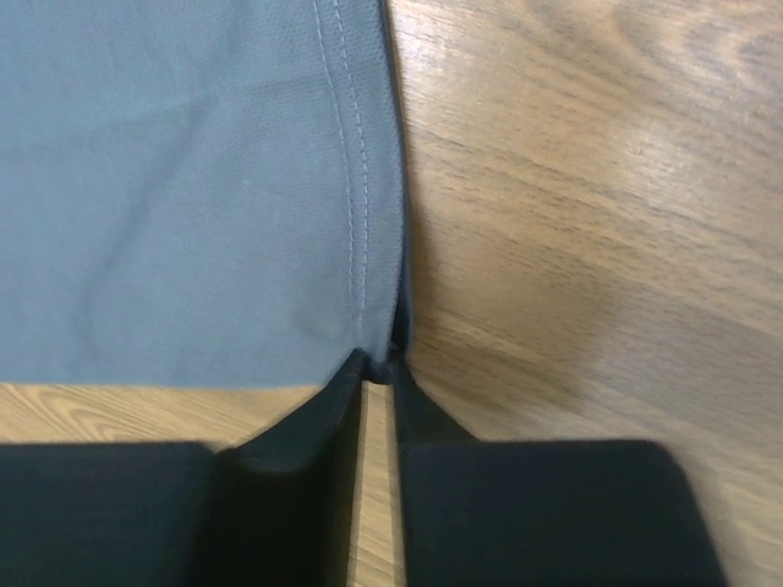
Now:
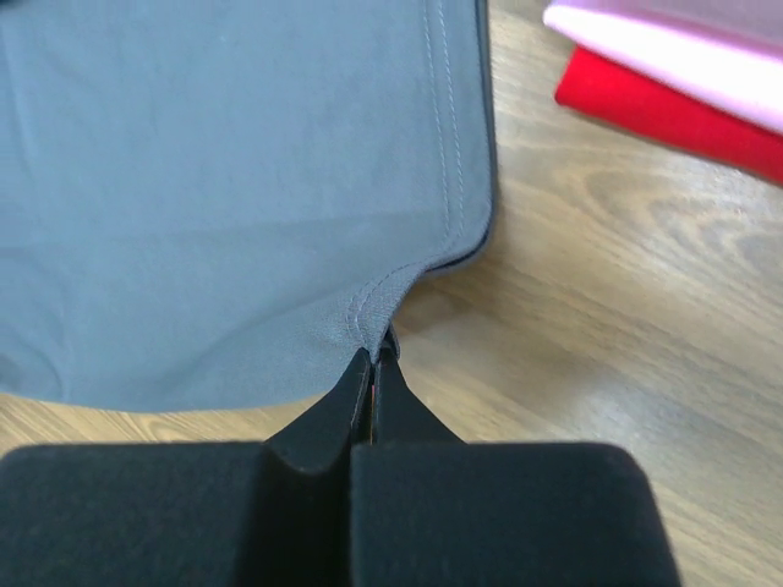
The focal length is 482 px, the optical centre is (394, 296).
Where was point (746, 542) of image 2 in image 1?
[753, 461]
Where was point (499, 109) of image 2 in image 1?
out of view
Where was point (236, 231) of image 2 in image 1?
[84, 136]
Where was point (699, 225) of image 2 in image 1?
[683, 32]
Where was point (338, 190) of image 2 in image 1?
[196, 56]
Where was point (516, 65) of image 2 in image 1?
out of view
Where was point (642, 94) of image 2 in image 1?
out of view
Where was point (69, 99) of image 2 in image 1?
out of view
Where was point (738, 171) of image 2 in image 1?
out of view
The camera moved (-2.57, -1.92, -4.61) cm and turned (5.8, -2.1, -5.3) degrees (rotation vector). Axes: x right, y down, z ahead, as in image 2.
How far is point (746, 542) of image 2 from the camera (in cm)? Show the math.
Match in image 1: (753, 461)
Lens distortion: small
Corrected for the turn = (753, 461) rotated by (-5.8, 2.1, 5.3) degrees = (778, 560)
Parallax in x = 778 - 746 = 32 px
Pixels from centre = 778 - 394 = 384 px
Depth = (focal length · move right - pixels from centre · move ahead) / parallax = (482 · (-2.57) - 384 · (-4.61)) / 32 = (-1238.74 - (-1770.24)) / 32 = 531.5 / 32 = 16.6 cm
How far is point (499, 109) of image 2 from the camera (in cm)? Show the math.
Match in image 1: out of view, so can't triangulate
Depth ≈ 17.2 cm
